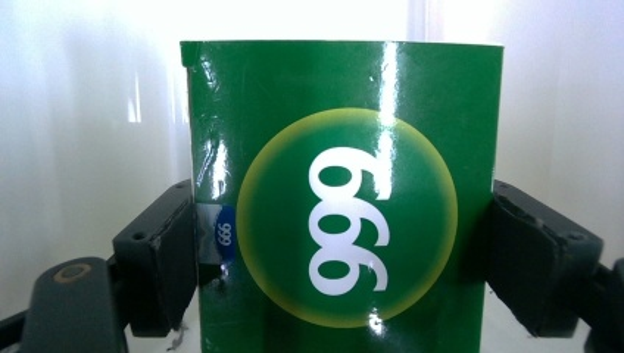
In the real scene, point [415, 274] and point [324, 55] are separated by 5.8 centimeters, point to point.
Point [52, 133] sits 17.4 centimeters from the camera.
Point [476, 22] sits 20.3 centimeters from the camera.
The range from the camera to point [33, 71] is 17.0 centimeters.
The distance from point [33, 71] to point [52, 133] is 3.4 centimeters.
Point [358, 241] and point [87, 65] sit about 18.2 centimeters from each other.
In camera coordinates, point [324, 55] has a depth of 7.2 centimeters.
